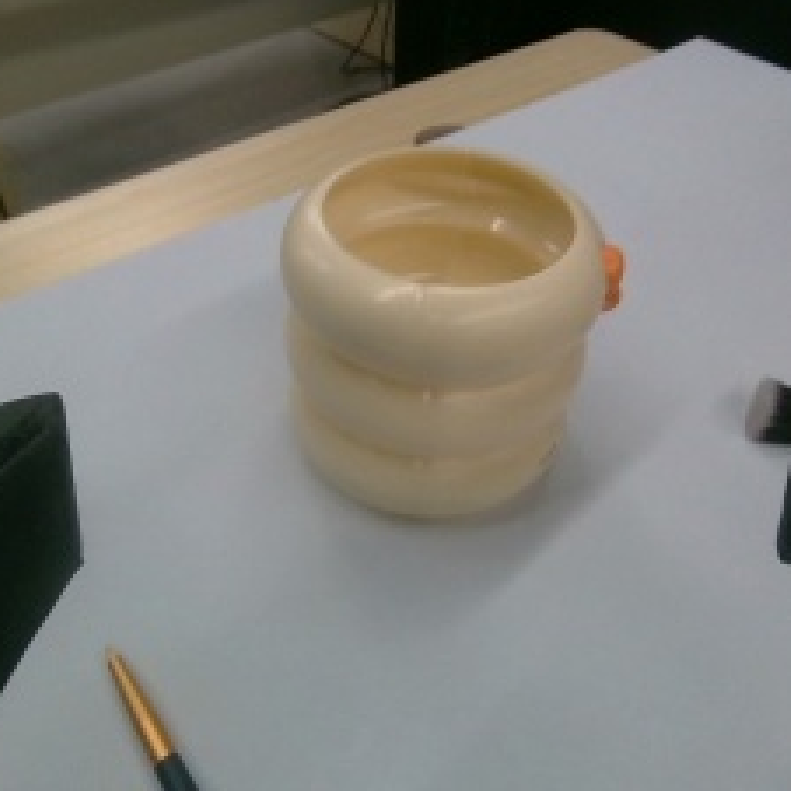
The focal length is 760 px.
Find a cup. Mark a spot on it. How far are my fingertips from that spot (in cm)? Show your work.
Where the fingertips would meet: at (418, 421), depth ~ 11.4 cm
Cup: at (435, 327), depth ~ 20.6 cm
Forward = object depth - fingertip depth = 20.6 - 11.4 = 9.2 cm
Right of the fingertips ~ 1.2 cm
Down from the fingertips ~ -1.9 cm
Straight-line distance = sqrt(forward**2 + right**2 + down**2) = sqrt(9.2**2 + 1.2**2 + (-1.9)**2) = 9.5 cm
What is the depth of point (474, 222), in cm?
27.2
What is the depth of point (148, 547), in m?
0.26
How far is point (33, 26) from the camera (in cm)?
132.6
